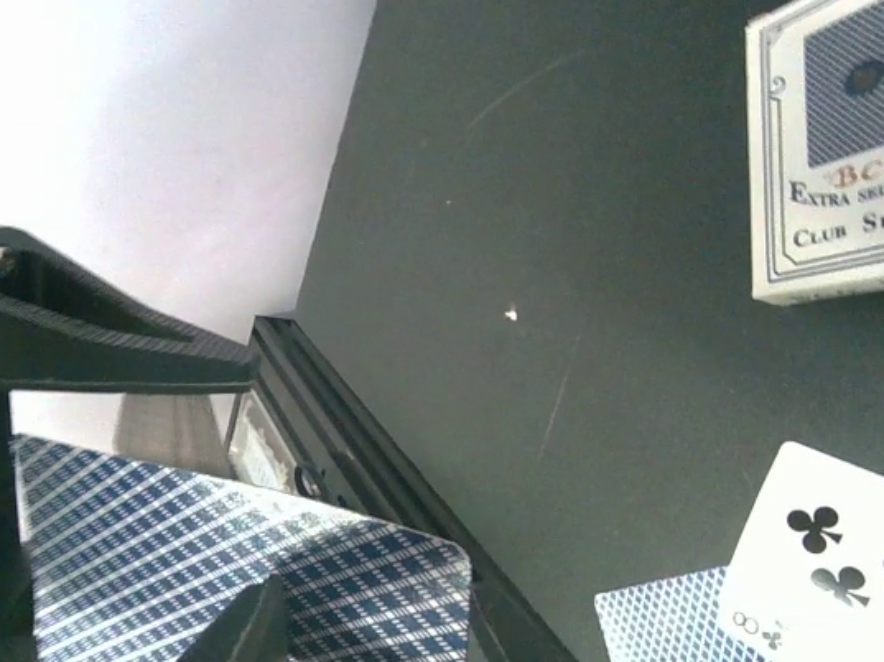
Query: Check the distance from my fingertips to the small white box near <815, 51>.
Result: 20.7 cm
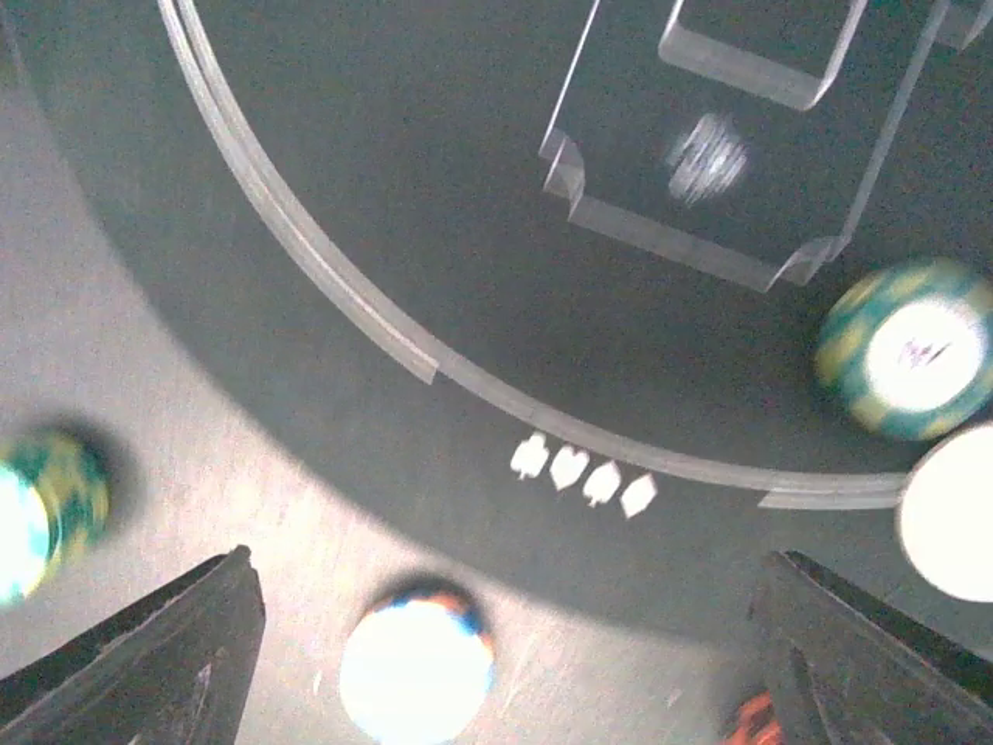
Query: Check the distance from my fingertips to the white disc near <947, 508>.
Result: 14.2 cm
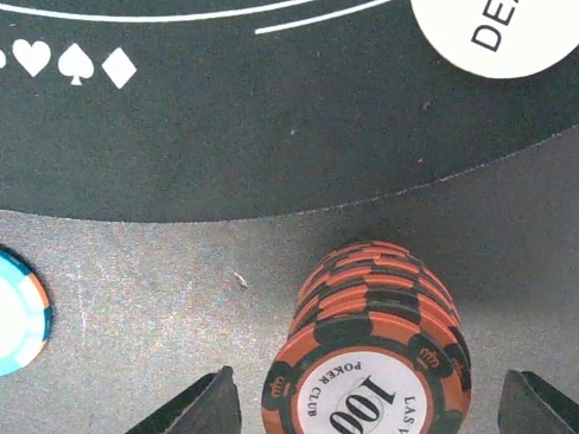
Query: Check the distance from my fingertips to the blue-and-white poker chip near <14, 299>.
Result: 10.4 cm
